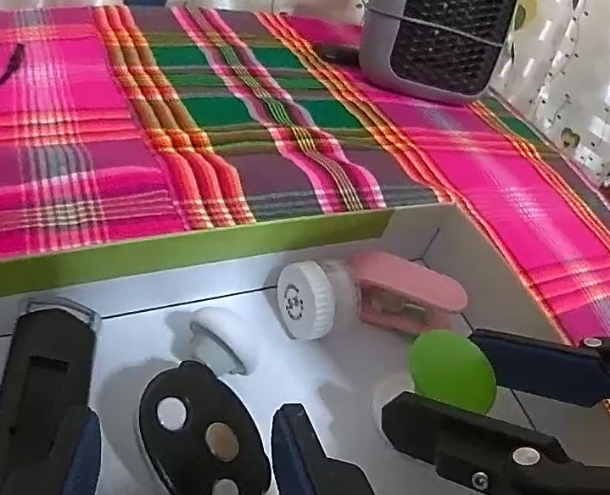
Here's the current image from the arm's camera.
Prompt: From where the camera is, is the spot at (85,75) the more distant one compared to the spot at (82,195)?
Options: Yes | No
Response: Yes

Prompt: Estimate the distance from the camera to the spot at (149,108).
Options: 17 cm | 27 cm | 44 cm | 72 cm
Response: 27 cm

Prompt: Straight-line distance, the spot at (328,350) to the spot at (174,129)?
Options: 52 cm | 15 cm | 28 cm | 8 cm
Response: 15 cm

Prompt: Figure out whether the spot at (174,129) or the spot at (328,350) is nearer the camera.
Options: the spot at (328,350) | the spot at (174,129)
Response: the spot at (328,350)

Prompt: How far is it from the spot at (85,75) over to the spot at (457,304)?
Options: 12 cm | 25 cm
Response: 25 cm

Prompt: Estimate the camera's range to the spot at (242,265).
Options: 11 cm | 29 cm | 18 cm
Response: 18 cm

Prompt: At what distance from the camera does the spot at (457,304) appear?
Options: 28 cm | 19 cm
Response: 19 cm

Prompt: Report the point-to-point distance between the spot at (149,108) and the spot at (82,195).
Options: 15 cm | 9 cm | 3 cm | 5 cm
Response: 9 cm

